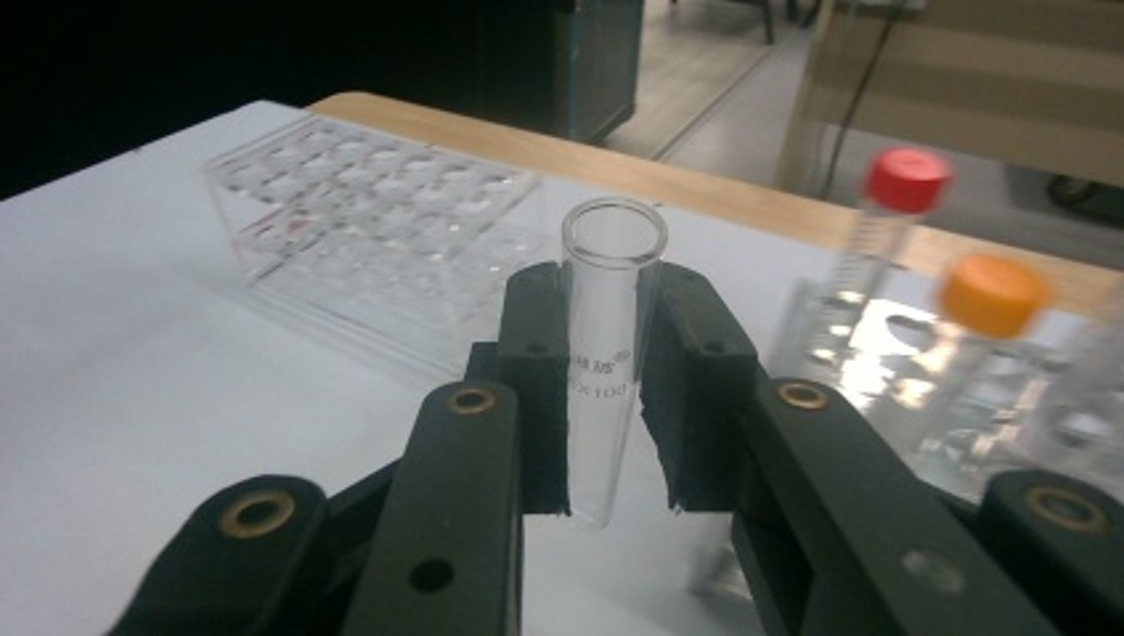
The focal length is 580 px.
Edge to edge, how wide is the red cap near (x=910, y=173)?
1.9 centimeters
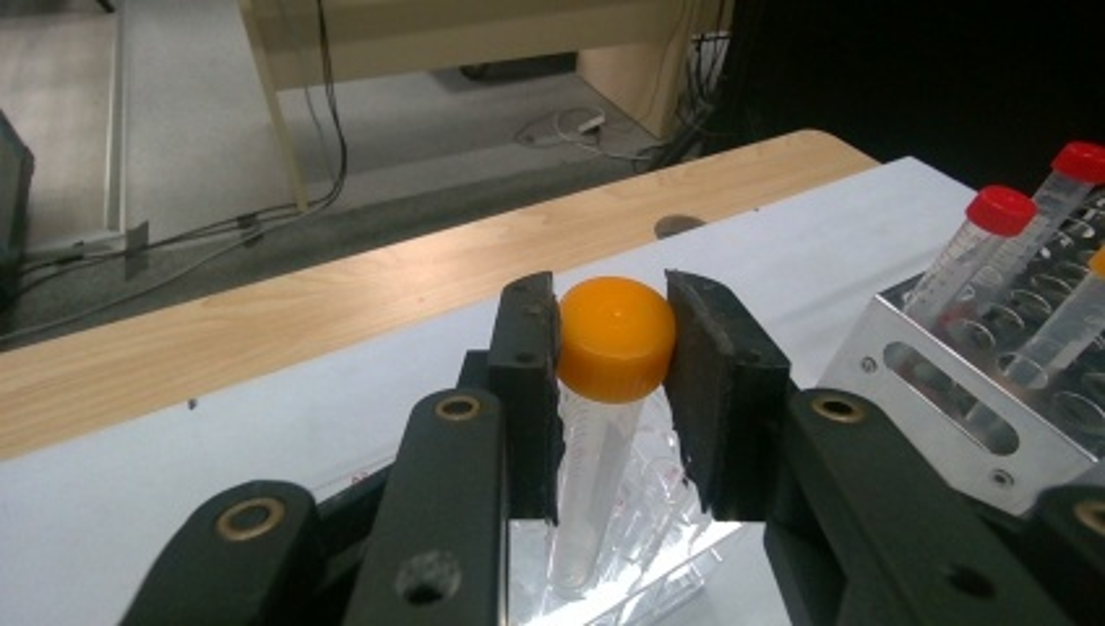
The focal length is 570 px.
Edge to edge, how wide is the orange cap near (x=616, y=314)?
1.8 centimeters
